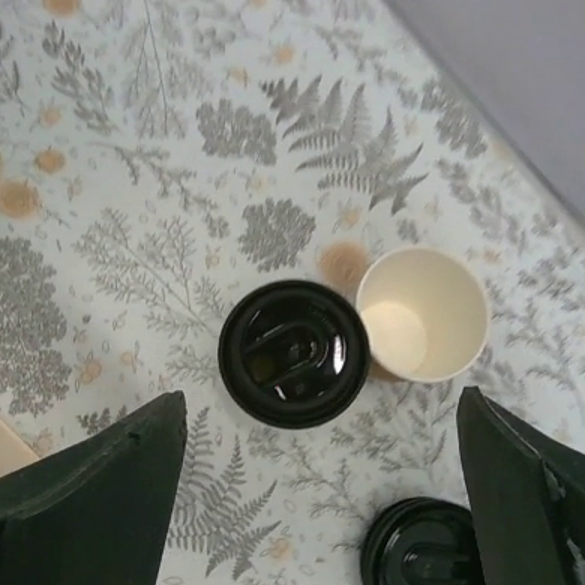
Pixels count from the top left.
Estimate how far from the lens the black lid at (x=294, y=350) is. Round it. Around 34 centimeters.
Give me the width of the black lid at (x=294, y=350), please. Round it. Around 9 centimeters.
